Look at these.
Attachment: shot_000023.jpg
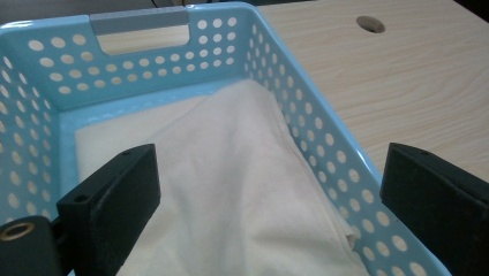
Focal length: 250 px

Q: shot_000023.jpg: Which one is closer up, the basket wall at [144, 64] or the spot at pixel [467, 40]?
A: The basket wall at [144, 64]
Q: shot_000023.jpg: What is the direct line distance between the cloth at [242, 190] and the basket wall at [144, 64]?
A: 15.7 cm
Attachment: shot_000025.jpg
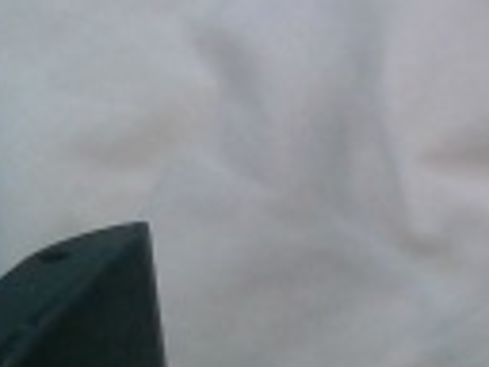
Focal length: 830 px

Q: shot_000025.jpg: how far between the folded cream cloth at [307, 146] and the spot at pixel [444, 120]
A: 4.7 cm
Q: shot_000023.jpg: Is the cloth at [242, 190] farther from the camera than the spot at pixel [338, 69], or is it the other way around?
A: The spot at pixel [338, 69]
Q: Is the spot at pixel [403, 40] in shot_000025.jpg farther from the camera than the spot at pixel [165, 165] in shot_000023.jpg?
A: Yes
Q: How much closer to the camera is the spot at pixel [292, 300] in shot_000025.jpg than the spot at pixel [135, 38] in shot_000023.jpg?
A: 13.6 cm
